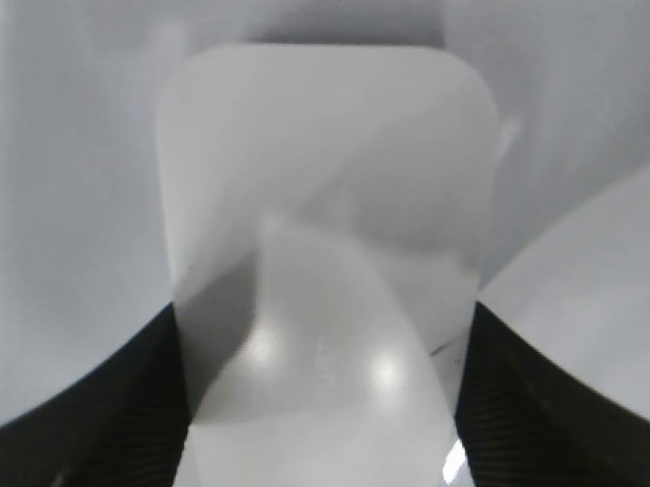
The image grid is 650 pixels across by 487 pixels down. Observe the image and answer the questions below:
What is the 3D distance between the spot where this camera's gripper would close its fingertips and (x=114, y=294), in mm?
55

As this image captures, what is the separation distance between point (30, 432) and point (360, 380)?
6.0 centimetres

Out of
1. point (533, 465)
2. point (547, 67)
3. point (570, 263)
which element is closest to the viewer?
point (533, 465)

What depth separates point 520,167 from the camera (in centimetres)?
11.2

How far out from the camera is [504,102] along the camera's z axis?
106 millimetres

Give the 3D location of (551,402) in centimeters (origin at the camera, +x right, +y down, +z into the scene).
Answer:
(3.4, 2.7, 7.6)

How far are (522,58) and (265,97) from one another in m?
0.054

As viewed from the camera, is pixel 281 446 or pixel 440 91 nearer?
pixel 440 91

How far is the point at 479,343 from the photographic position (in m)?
0.097

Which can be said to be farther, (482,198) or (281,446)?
(281,446)

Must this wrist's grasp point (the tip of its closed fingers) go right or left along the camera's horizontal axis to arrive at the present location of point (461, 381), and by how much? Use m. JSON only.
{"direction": "right", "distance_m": 0.030}

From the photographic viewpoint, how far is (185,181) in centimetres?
8.9

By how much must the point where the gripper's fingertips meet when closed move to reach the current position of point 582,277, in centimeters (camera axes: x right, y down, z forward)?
(6.5, -1.2, 0.4)

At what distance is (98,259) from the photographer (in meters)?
0.125

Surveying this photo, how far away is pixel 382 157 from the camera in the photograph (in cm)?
8.8

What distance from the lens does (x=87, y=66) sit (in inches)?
4.10

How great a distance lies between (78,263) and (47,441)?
0.068m

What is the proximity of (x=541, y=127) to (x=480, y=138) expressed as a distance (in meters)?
0.029

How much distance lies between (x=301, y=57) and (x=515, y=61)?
47 mm

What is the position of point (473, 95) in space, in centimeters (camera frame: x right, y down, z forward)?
(2.5, -2.2, 8.5)

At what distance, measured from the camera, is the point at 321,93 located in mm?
85

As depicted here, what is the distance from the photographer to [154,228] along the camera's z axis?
121mm

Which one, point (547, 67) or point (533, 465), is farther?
point (547, 67)

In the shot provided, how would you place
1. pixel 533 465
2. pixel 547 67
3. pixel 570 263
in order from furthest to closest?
pixel 570 263 > pixel 547 67 > pixel 533 465

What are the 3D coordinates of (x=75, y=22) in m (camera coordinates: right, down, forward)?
(-0.050, -0.040, 0.100)

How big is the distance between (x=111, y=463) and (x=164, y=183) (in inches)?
1.78

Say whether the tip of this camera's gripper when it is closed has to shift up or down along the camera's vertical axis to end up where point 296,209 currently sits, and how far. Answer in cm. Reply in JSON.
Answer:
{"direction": "up", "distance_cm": 2.8}
